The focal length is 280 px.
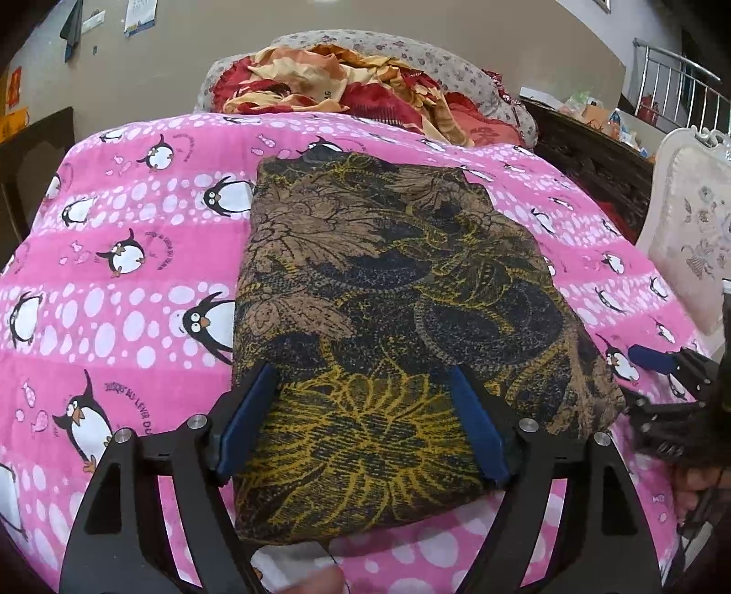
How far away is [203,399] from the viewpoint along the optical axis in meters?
0.115

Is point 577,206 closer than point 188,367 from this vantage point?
No

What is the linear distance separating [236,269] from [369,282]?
0.098 meters

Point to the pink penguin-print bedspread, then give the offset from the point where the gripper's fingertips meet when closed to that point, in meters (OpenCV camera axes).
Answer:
(128, 293), offset (-0.158, -0.038, 0.012)

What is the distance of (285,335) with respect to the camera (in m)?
0.121

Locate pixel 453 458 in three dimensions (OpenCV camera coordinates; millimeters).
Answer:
(34, 60, 89)

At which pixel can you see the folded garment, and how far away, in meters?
[393,329], 0.129 meters

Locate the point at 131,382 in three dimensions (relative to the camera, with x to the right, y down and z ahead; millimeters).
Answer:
(-123, 45, 107)

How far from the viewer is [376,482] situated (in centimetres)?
8.2

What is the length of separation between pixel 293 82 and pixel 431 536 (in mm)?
752

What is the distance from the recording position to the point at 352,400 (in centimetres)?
10.4

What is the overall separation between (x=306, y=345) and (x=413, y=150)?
0.953 feet

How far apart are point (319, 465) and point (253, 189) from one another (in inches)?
9.47

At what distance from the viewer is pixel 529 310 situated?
138 mm

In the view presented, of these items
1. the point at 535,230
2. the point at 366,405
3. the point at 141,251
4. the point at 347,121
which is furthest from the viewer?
the point at 347,121

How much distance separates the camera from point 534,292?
0.147 meters

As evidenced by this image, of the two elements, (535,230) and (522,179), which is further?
(522,179)

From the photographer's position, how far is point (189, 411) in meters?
0.109

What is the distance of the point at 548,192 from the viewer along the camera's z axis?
0.383 m
